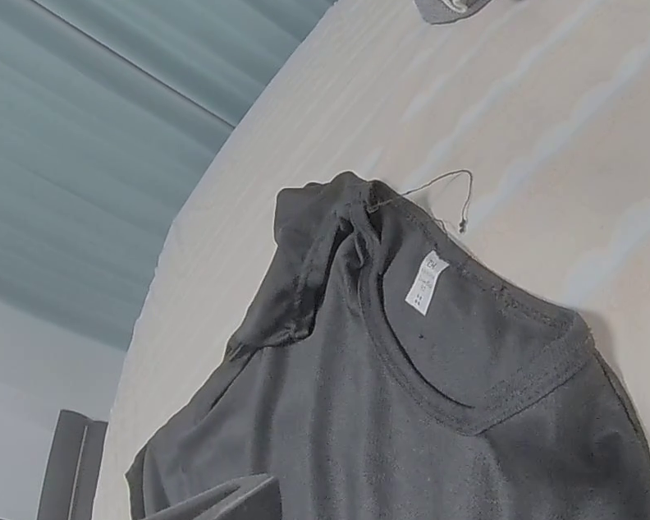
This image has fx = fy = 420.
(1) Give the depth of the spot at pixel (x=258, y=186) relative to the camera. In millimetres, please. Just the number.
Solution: 670
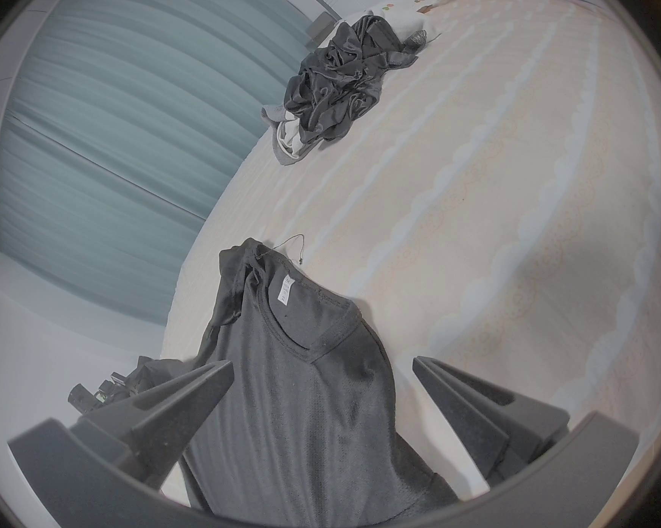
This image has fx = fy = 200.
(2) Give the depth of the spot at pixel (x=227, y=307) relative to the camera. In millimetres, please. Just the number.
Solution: 273
